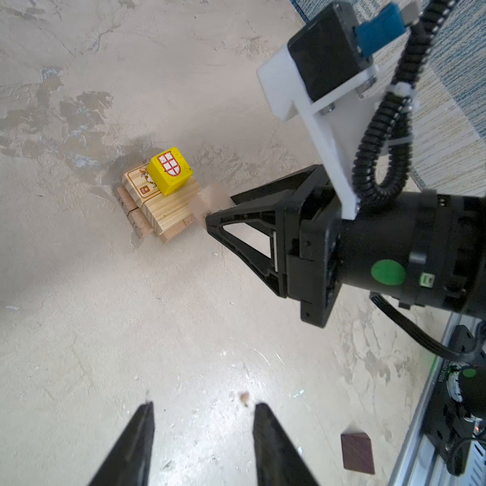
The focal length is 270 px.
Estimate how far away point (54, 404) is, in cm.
20.9
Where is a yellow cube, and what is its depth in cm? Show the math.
Location: (170, 173)
Edge pixels: (153, 181), (184, 159)
Span in pixels = √((184 - 153)² + (181 - 159)²) = 38 px
Real span ≈ 3.4 cm
Depth = focal length · real span / span in pixels = 270 · 3.4 / 38 = 24.2 cm
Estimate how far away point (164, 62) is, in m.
0.36
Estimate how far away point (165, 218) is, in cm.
24.5
